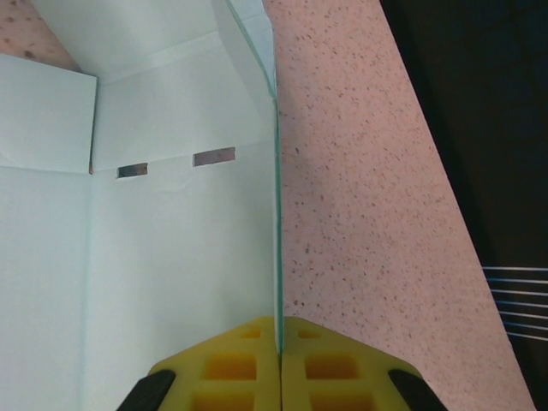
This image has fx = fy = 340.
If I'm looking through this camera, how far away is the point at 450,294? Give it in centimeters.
around 35.4 cm

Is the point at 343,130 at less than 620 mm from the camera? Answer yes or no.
yes

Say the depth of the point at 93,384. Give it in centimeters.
around 13.9 cm

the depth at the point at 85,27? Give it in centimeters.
around 14.5 cm

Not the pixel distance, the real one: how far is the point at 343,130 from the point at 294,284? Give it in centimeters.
around 13.2 cm

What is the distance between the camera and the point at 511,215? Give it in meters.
around 0.369 m

